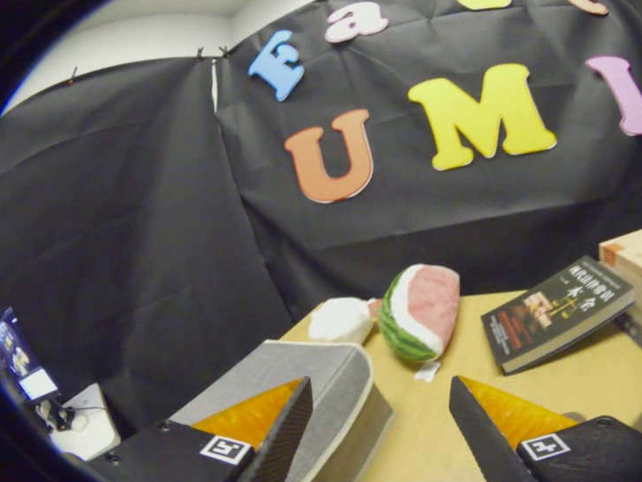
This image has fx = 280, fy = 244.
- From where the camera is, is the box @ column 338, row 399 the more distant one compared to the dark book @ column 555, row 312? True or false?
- false
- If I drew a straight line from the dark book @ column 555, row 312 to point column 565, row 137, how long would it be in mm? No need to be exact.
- 542 mm
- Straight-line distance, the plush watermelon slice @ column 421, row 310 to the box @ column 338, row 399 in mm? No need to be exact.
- 264 mm
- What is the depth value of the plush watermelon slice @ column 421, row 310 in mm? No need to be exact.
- 465 mm
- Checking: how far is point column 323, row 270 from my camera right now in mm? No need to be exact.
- 1048 mm
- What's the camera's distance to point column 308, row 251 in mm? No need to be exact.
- 1048 mm
